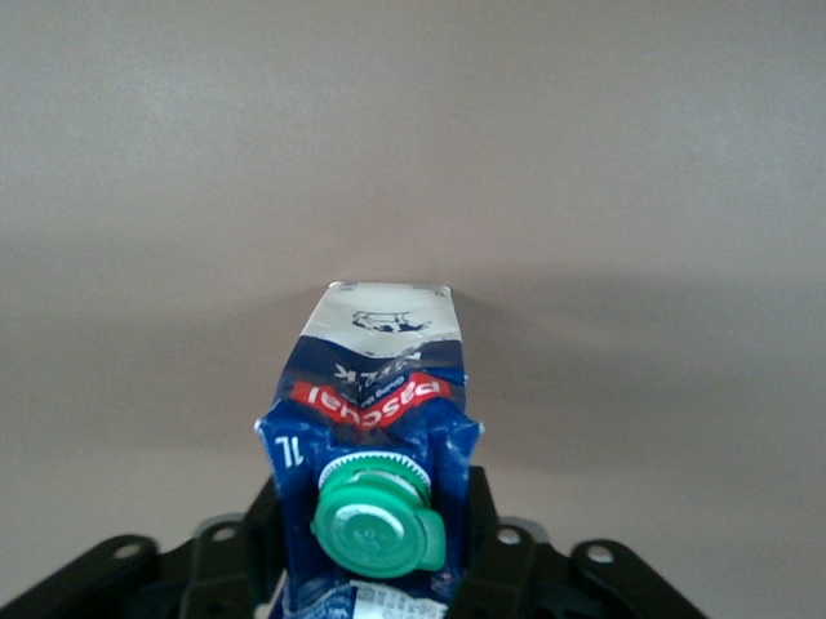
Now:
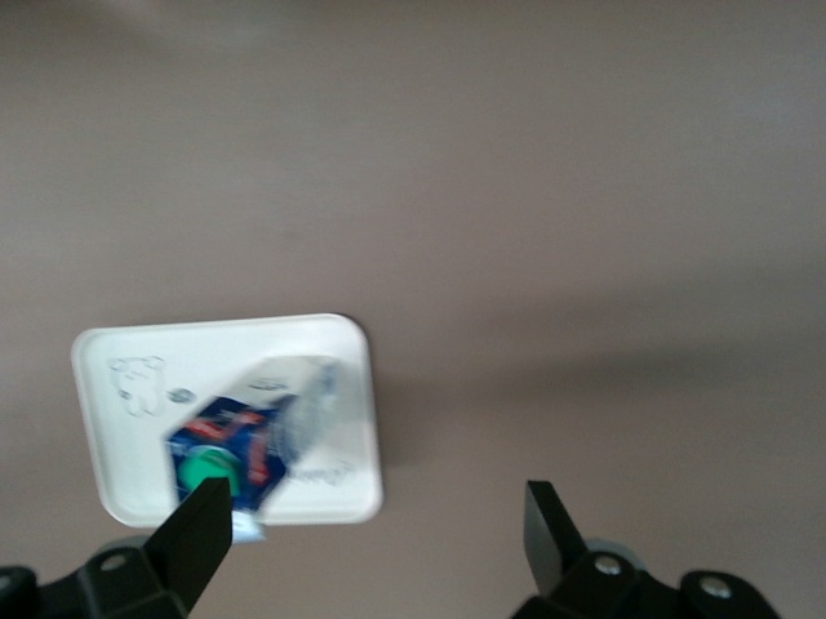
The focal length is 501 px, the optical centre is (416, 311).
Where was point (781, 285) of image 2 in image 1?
[498, 318]
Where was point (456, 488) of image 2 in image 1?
[19, 509]
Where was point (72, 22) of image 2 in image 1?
out of view
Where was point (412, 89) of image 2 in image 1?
out of view
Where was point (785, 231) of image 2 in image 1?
[516, 243]
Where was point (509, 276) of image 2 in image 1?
[112, 221]
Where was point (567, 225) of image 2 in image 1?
[206, 160]
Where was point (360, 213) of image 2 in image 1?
out of view
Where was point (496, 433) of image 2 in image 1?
[81, 445]
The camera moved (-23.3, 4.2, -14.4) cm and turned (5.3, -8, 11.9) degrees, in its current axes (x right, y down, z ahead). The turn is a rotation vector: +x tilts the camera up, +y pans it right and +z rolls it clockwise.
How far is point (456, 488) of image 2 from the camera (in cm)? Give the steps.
Same point in image 1: (19, 509)
Lens distortion: small
Corrected for the turn = (19, 509) rotated by (-5.3, 8, -11.9) degrees = (157, 613)
Parallax in x = 157 - 456 = -299 px
Pixels from centre = 157 - 416 = -259 px
Depth = (focal length * move right - pixels from centre * move ahead) / parallax = (501 * (-23.3) - (-259) * (-14.4)) / (-299) = (-11673.3 - 3729.6) / (-299) = -15402.9 / (-299) = 51.5 cm
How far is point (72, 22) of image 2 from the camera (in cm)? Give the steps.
Same point in image 1: out of view, so can't triangulate
Depth ~ 47.4 cm
